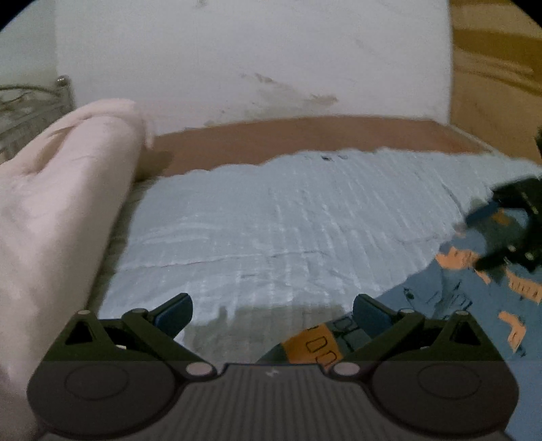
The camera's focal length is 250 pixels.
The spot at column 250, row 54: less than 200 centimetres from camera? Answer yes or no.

Yes.

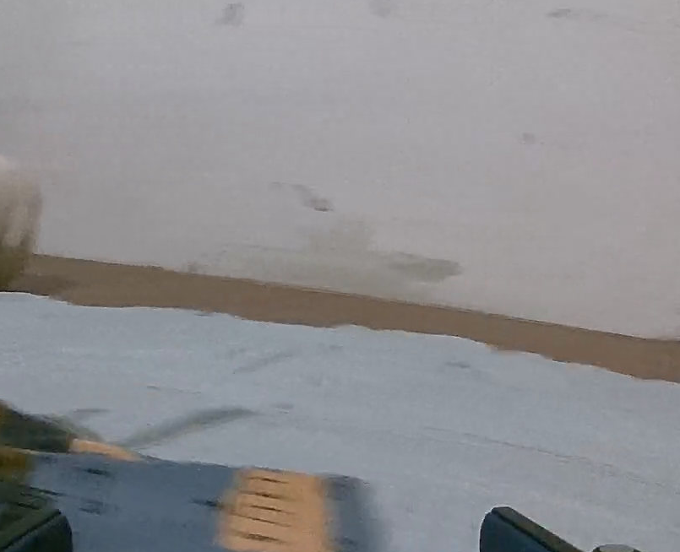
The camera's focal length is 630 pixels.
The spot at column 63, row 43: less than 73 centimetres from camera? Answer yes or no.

No.

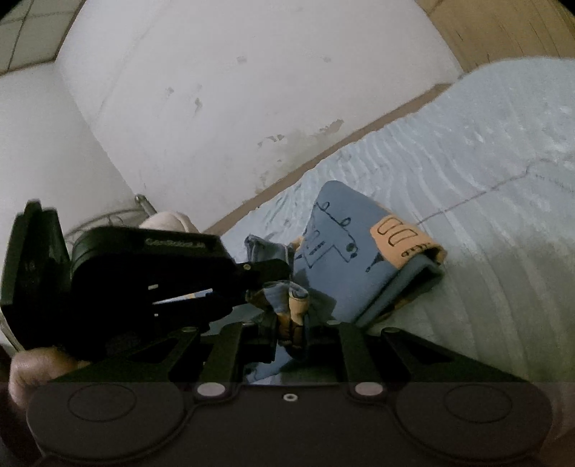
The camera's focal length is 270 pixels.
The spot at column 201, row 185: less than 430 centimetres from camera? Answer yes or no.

Yes.

